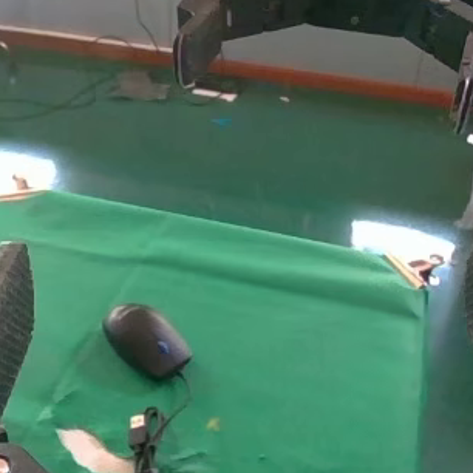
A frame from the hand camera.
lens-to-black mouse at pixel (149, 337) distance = 66.2 centimeters
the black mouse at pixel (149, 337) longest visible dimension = 9.6 centimeters
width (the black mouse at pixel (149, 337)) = 5.8 centimeters
